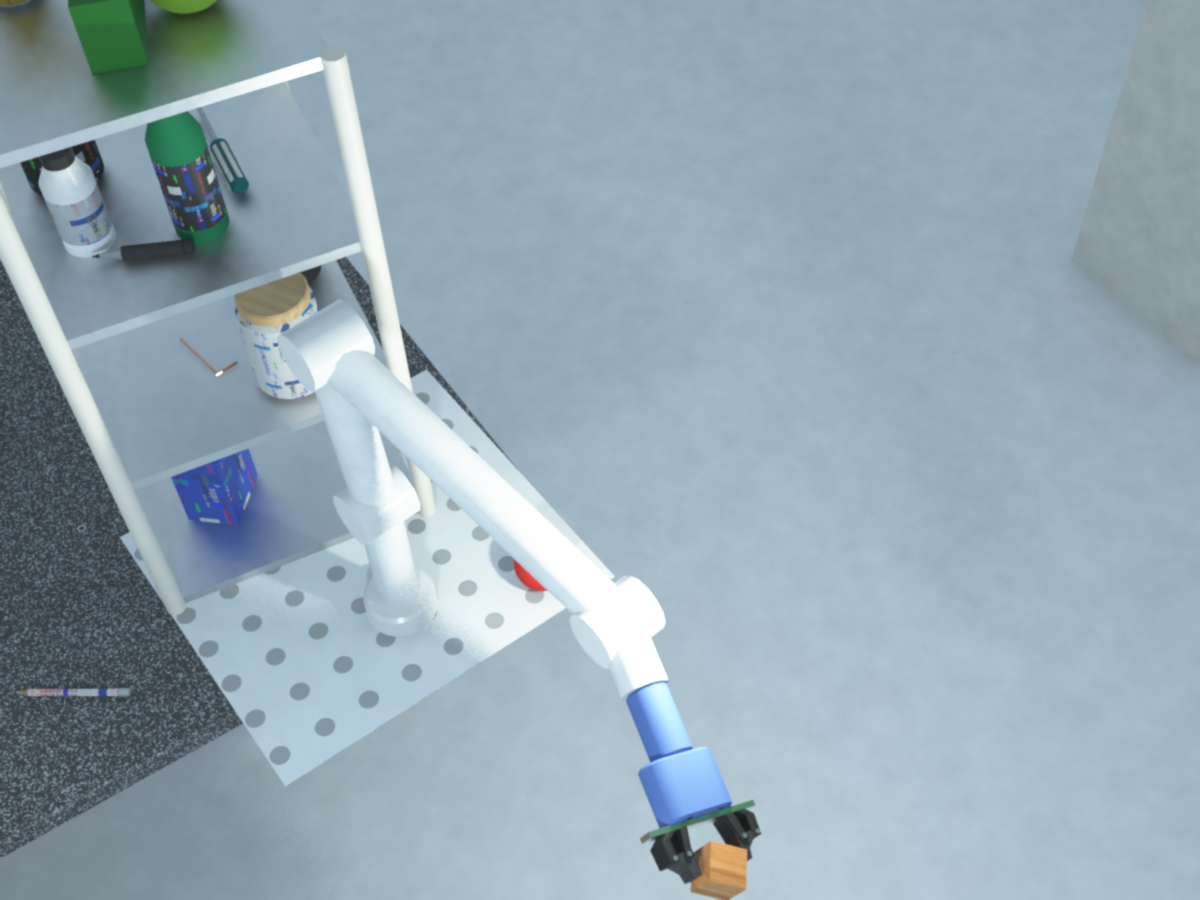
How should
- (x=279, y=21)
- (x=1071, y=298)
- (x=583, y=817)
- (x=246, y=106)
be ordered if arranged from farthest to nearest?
(x=1071, y=298)
(x=583, y=817)
(x=246, y=106)
(x=279, y=21)

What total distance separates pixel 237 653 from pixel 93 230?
1.661 ft

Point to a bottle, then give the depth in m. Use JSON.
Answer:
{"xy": [75, 204], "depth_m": 1.396}

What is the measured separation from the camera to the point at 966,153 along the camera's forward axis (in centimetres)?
312.8

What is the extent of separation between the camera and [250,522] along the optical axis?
1775 millimetres

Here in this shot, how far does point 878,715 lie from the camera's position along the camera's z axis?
2.325m

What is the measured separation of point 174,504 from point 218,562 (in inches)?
4.23

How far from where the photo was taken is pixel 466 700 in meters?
2.365

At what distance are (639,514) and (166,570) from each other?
1.073 m

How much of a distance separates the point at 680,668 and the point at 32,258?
1.271 m

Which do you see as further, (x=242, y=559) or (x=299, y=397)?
(x=242, y=559)

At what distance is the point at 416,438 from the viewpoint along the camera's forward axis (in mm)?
1376

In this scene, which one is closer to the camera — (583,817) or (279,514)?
(279,514)

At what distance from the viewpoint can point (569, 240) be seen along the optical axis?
3.005 metres

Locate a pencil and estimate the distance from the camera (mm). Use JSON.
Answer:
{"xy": [76, 692], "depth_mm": 1644}

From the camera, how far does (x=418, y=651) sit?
167.1 centimetres

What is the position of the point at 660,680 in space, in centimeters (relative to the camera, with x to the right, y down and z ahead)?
(5.5, 21.0, 137.5)

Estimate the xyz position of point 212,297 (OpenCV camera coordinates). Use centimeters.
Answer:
(-36.3, -14.3, 141.7)

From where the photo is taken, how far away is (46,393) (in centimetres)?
192.9
